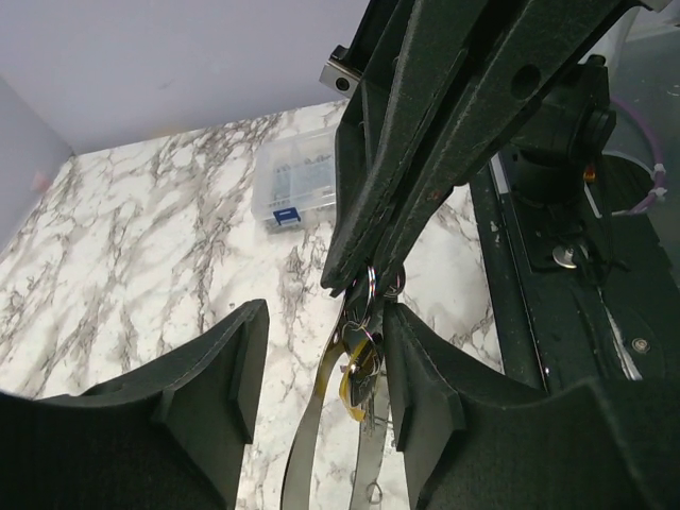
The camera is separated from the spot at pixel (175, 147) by 70.5 cm.
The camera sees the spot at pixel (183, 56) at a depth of 65.2 cm.
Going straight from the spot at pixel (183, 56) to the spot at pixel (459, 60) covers 66.4 cm.
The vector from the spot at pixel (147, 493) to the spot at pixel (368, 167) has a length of 10.2 cm.
